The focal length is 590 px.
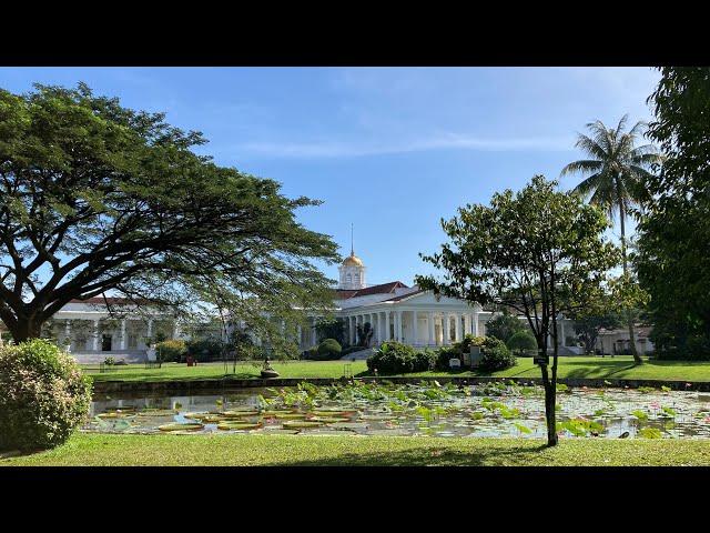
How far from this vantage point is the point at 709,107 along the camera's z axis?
616 cm

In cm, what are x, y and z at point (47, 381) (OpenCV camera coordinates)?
(-440, 164, 840)

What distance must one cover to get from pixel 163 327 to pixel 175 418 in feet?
36.7

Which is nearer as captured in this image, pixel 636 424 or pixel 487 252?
pixel 487 252

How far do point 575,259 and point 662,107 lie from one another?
223 centimetres

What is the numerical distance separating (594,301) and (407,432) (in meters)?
4.42

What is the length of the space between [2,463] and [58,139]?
10356 millimetres

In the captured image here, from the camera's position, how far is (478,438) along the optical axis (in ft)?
31.9

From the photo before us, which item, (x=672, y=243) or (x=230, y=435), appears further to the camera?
(x=230, y=435)

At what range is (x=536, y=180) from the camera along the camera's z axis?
324 inches

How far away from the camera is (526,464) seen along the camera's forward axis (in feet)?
22.6

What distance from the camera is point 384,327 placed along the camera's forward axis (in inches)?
2630

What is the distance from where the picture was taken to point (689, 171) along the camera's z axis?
6762 millimetres

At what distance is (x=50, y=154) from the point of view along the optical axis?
14898 mm

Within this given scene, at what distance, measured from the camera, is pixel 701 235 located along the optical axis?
649 cm

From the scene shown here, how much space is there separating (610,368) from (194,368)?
79.3 ft

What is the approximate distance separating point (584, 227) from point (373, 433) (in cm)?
550

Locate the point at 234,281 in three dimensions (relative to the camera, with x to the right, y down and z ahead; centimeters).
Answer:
(-404, 50, 1970)

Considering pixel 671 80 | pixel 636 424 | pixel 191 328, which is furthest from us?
pixel 191 328

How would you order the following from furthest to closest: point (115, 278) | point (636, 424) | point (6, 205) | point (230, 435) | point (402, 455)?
point (115, 278), point (6, 205), point (636, 424), point (230, 435), point (402, 455)

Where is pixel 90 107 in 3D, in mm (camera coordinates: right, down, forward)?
(-8116, -4883, 18016)

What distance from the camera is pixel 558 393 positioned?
62.5 feet

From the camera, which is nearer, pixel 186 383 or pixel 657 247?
pixel 657 247
